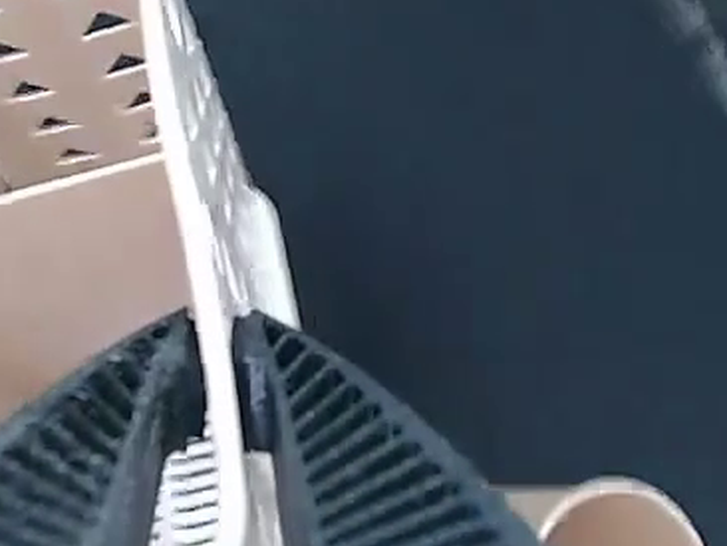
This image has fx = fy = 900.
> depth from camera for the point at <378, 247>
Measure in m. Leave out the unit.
0.377
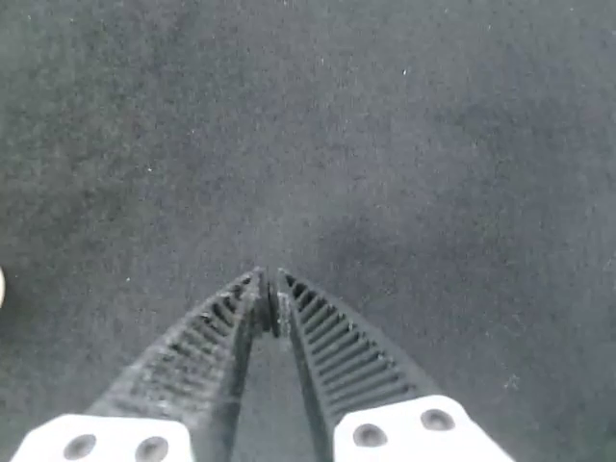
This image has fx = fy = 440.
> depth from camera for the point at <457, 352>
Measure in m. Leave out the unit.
0.176
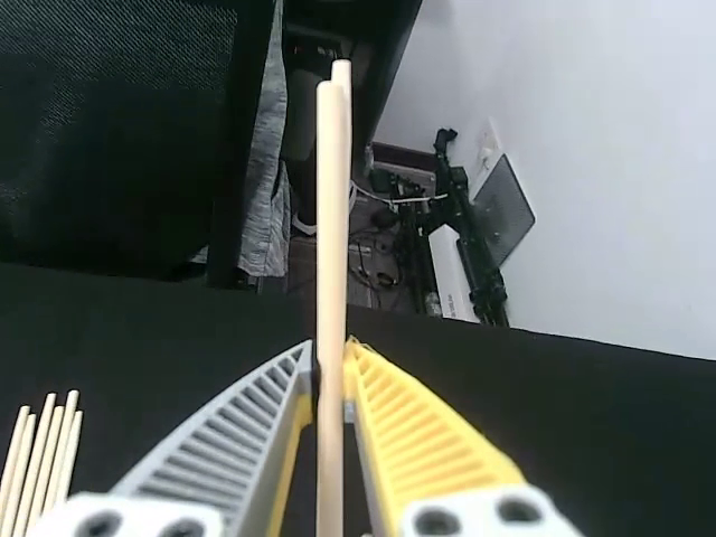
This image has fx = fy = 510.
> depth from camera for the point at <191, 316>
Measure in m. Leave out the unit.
0.421
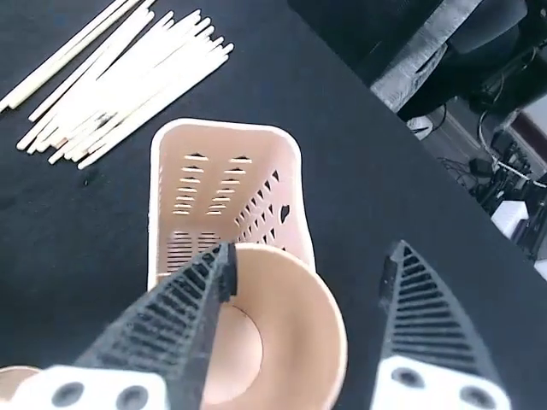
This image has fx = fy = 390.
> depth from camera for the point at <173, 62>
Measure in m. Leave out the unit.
0.398
